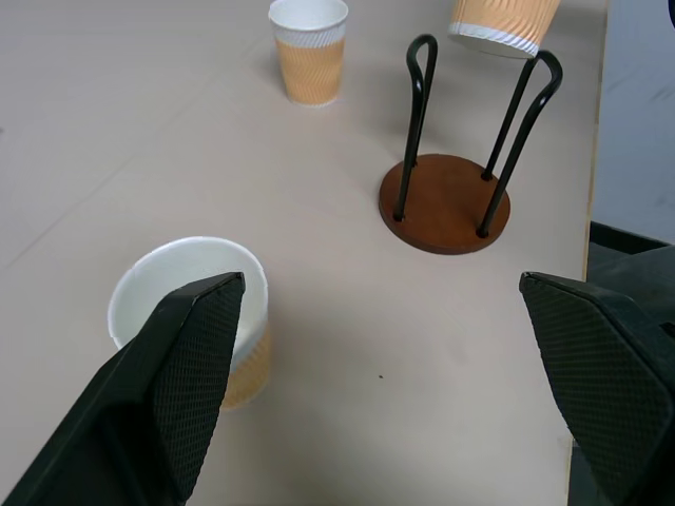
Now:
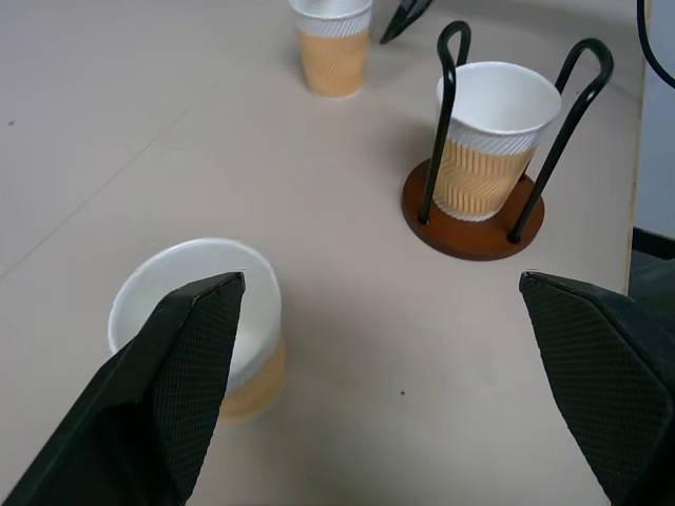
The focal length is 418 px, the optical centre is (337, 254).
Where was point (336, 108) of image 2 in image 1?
[315, 115]
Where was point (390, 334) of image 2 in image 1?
[370, 325]
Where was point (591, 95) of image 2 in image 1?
[543, 101]
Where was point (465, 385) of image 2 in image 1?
[440, 368]
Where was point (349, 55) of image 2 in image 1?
[326, 65]
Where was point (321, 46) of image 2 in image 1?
[299, 57]
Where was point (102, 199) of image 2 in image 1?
[90, 206]
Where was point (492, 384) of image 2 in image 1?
[464, 367]
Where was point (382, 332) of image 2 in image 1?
[362, 323]
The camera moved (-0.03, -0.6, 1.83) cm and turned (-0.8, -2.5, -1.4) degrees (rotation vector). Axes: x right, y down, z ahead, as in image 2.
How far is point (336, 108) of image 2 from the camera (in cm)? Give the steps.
Same point in image 1: (315, 115)
Lens distortion: small
With the camera's turn undone = (315, 115) rotated by (0.8, 2.5, 1.4) degrees = (337, 108)
Shift in x = 337 - 336 = 1 px, too small to triangulate
Depth by eye ~ 39.3 cm
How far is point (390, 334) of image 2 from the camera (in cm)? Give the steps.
Same point in image 1: (370, 325)
Lens distortion: small
With the camera's turn undone = (370, 325) rotated by (0.8, 2.5, 1.4) degrees = (387, 320)
Shift in y = 320 - 334 = -14 px
Pixels from centre = 320 - 254 = 66 px
Depth = (focal length * move down - pixels from centre * move ahead) / shift = (418 * (-0.6) - 66 * 1.83) / (-14) = (-250.8 - 120.78) / (-14) = -371.58 / (-14) = 26.5 cm
